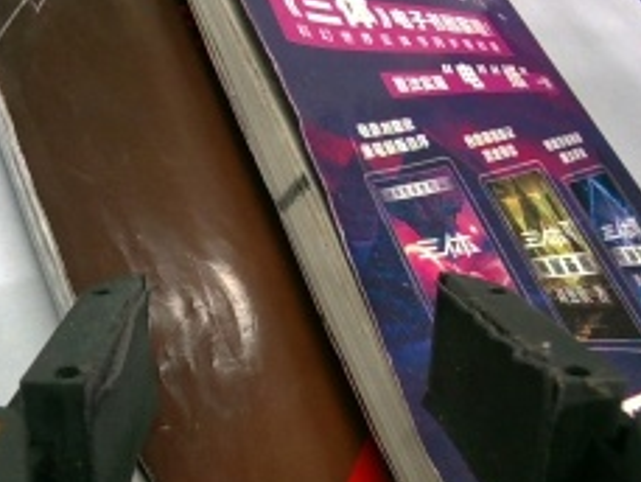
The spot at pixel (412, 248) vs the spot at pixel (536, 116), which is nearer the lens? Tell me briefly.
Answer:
Looks like the spot at pixel (412, 248).
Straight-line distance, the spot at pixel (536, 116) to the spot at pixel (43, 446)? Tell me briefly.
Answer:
Just about 8.7 in.
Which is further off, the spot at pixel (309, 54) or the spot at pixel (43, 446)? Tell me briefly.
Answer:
The spot at pixel (309, 54) is more distant.
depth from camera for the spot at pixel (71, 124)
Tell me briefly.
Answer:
Close to 5.5 in.
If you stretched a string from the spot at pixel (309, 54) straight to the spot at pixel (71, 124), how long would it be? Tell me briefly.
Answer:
About 2.8 in apart.
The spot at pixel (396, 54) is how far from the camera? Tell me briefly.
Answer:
Estimated at 8.1 in.
